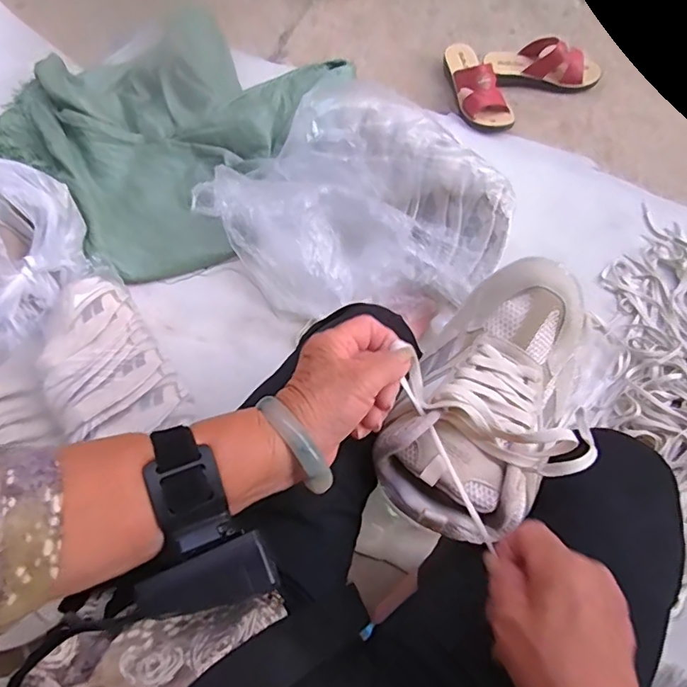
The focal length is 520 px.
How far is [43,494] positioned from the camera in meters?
0.240

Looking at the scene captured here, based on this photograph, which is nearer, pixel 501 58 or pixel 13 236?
pixel 13 236

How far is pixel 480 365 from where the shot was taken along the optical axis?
378 mm

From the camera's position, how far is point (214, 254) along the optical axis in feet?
3.046

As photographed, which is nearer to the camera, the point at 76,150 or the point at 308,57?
the point at 76,150

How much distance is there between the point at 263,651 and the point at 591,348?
0.719 metres

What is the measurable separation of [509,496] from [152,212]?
846mm

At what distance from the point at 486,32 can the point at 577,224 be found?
55.3cm

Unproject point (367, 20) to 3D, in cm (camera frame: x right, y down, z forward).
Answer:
(5.6, -73.8, 118.5)

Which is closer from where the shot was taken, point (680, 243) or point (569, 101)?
point (680, 243)

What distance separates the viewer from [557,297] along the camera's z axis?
0.381 m

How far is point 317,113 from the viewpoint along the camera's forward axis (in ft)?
2.677

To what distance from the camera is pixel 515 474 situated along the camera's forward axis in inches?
13.80

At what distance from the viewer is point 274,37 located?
117.1cm

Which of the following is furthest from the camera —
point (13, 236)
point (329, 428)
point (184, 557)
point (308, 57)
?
point (308, 57)

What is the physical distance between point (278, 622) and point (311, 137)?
0.715 metres

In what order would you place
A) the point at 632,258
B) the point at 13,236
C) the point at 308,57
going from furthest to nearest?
the point at 308,57, the point at 632,258, the point at 13,236

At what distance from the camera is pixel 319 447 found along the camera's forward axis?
30.2cm

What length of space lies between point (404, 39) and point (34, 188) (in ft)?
2.789

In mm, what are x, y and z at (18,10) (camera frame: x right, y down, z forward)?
(-784, -801, 1248)

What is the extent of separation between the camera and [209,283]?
3.084 ft

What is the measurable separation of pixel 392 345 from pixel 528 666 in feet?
0.646

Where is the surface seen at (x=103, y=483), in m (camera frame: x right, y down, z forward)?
(-0.118, 0.069, 0.255)
